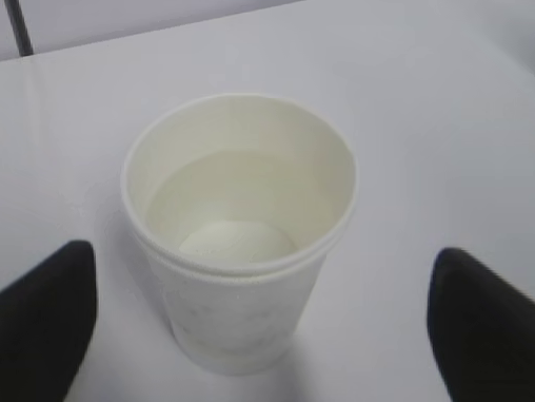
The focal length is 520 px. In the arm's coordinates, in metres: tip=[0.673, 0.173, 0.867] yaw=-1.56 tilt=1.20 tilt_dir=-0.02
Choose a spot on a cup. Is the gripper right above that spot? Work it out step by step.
Cup: at (239, 244)
Where the gripper would land: below the image
Gap right in the image ~ -0.005 m
Gap up in the image ~ 0.071 m
Image right, in the arm's axes = (cos(yaw), sin(yaw)) = (cos(-1.56), sin(-1.56)) = (0.011, -1.000)
Image up, in the arm's axes = (-sin(yaw), cos(yaw)) = (1.000, 0.011)
Move = gap right * image right + gap up * image up = -0.005 * (0.011, -1.000) + 0.071 * (1.000, 0.011) = (0.071, 0.006) m
Goal = tip + move = (0.673, 0.173) + (0.071, 0.006) = (0.744, 0.179) m
Distance to move = sqrt(0.071**2 + 0.006**2) = 0.071 m
Lined up (within 0.02 m)? 0.071 >= 0.02, so no
